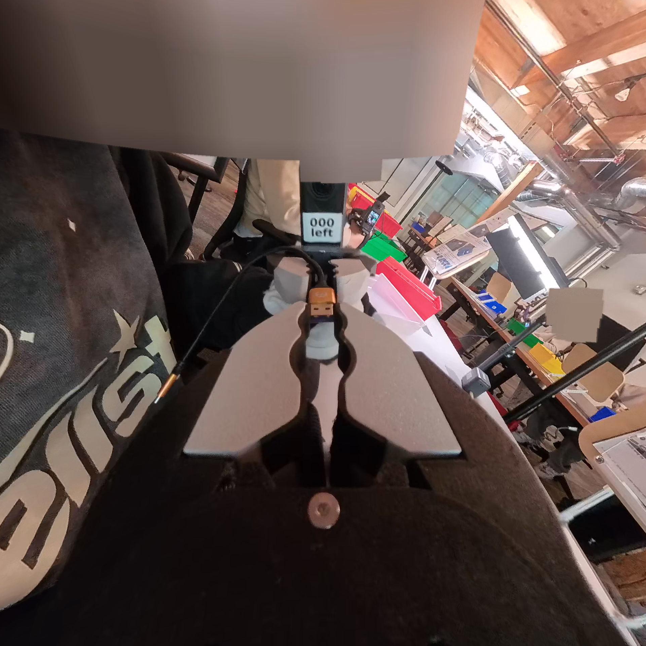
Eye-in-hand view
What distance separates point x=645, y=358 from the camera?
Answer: approximately 11.9 ft
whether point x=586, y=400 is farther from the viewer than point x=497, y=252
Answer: yes
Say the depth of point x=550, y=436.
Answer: approximately 7.4 ft
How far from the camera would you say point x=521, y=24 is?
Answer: approximately 11.4 ft
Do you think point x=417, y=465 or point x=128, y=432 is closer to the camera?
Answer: point x=417, y=465
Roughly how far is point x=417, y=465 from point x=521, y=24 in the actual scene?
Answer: approximately 18.8 ft
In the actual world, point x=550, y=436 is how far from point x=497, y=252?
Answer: approximately 7.5 ft
